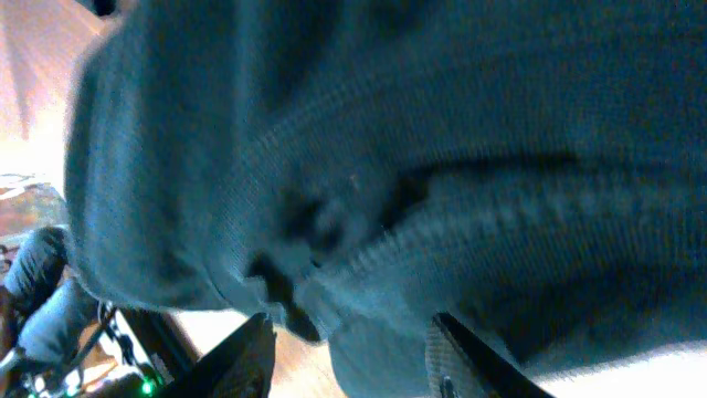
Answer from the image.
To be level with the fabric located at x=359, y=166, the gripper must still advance 0.012 meters.
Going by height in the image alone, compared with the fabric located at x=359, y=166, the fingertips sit lower.
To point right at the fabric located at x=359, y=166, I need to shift 0.002 meters right and 0.041 meters up.
